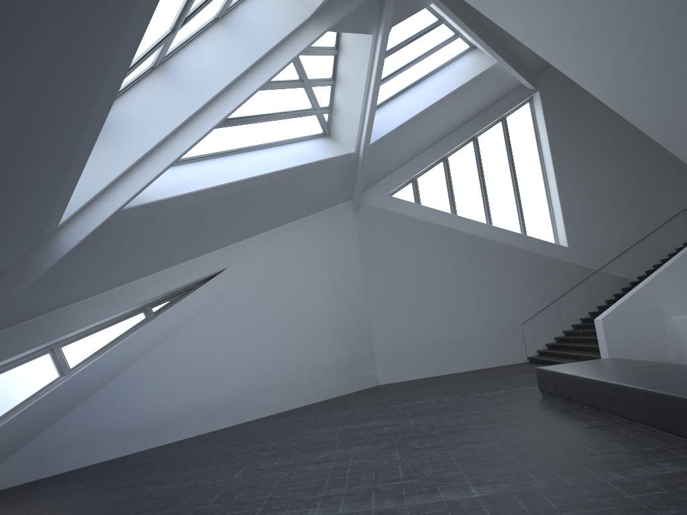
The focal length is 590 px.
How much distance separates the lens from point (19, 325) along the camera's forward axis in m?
10.3

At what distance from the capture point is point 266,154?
15111 millimetres

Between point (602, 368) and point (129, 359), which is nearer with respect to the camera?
point (602, 368)

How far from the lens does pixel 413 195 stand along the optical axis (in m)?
20.6

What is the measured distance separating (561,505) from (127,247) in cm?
920

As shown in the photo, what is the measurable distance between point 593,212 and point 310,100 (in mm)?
11647

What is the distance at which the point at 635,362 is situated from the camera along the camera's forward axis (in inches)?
389

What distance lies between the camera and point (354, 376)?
58.0 feet

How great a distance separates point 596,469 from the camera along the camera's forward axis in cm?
589

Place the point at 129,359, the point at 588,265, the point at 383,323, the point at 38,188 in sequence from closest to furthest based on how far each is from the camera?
the point at 38,188 → the point at 129,359 → the point at 383,323 → the point at 588,265

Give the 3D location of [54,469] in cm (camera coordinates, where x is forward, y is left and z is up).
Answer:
(995, 483, -354)

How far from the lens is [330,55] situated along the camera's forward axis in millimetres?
15545

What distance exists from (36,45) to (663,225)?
76.5 ft

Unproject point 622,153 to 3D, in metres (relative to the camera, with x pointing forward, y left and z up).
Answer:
(22.20, -10.43, 3.87)

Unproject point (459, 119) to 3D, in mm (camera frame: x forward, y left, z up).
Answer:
(20364, -3961, 4742)

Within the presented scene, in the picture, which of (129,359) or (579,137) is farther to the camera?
(579,137)

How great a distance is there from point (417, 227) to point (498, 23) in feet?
24.7

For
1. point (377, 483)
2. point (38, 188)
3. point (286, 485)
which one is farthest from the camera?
point (286, 485)

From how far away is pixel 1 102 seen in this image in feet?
10.9

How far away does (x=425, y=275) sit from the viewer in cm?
1963

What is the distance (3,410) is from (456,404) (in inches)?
325

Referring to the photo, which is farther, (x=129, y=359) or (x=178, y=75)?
(x=129, y=359)

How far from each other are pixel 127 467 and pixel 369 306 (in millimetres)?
10420
